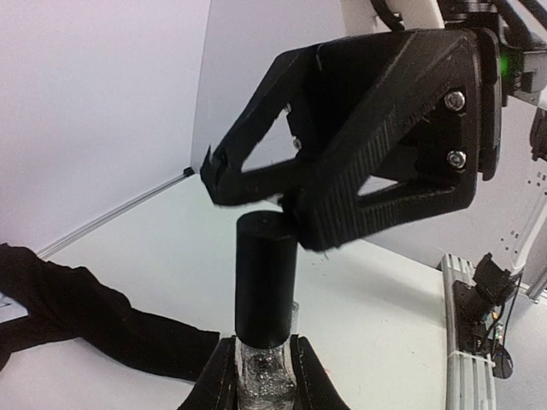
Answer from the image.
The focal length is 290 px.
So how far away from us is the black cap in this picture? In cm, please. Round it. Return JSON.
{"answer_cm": 6}

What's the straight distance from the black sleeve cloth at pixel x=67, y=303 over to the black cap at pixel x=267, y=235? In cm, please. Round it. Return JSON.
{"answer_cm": 38}

